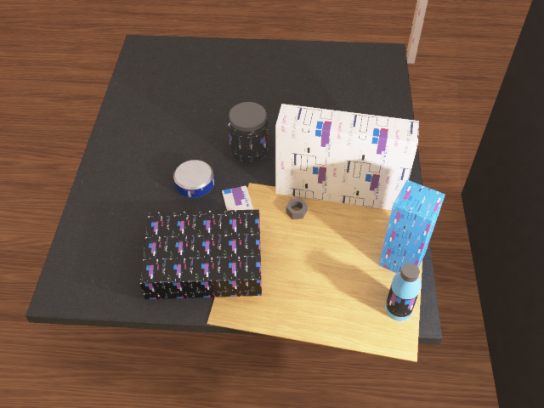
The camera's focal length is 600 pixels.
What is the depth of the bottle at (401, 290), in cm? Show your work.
Actual size ≈ 4.8 cm
Edge pixels: (390, 287), (417, 296)
Size in pixels = sqrt((417 - 390)^2 + (296 - 287)^2) = 28 px
Depth = focal length * actual size / size in pixels = 600 * 4.8 / 28 = 102.9 cm
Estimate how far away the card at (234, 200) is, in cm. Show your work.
Actual size ≈ 5.2 cm
Edge pixels: (225, 202), (249, 197)
Size in pixels = sqrt((249 - 225)^2 + (202 - 197)^2) = 25 px
Depth = focal length * actual size / size in pixels = 600 * 5.2 / 25 = 124.8 cm
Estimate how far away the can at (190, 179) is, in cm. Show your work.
Actual size ≈ 8.2 cm
Edge pixels: (174, 182), (212, 175)
Size in pixels = sqrt((212 - 174)^2 + (182 - 175)^2) = 39 px
Depth = focal length * actual size / size in pixels = 600 * 8.2 / 39 = 126.2 cm
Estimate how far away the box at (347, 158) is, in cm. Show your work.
Actual size ≈ 26.1 cm
Edge pixels: (276, 149), (411, 166)
Size in pixels = sqrt((411 - 276)^2 + (166 - 149)^2) = 136 px
Depth = focal length * actual size / size in pixels = 600 * 26.1 / 136 = 115.1 cm
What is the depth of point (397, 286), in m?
1.029
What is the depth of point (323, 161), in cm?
118.6
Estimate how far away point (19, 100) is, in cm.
242.2
